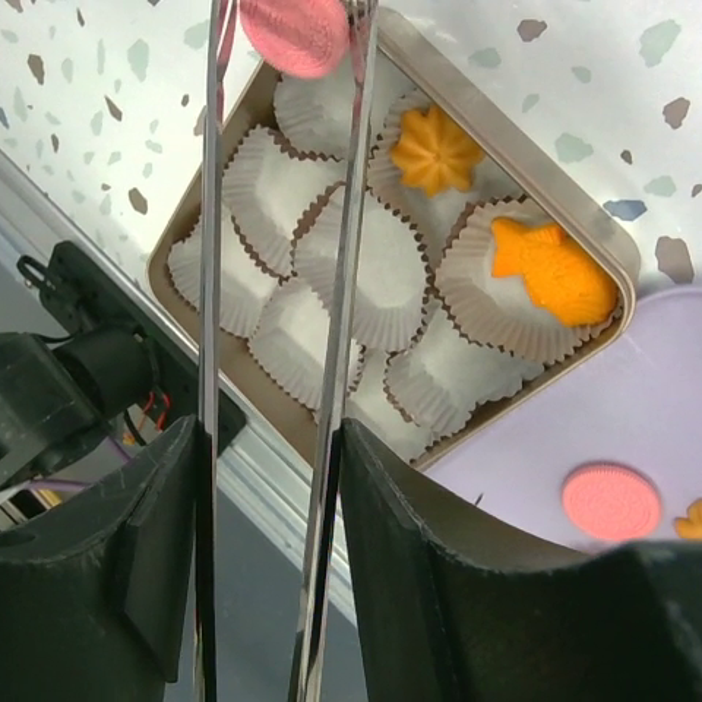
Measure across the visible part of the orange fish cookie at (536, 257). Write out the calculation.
Physical size ≈ 6.3 cm
Opposite edges: (492, 226), (612, 311)
Size in the image = √((612 - 492)² + (311 - 226)²) = 147 px
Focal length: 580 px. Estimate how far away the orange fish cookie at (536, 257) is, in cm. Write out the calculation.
Distance from the camera = focal length × physical size / size in the image = 580 × 6.3 / 147 = 24.9 cm
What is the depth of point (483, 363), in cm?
28.5
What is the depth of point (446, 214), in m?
0.276
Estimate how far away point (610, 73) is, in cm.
23.1
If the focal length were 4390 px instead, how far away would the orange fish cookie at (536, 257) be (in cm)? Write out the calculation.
Distance from the camera = focal length × physical size / size in the image = 4390 × 6.3 / 147 = 188.1 cm
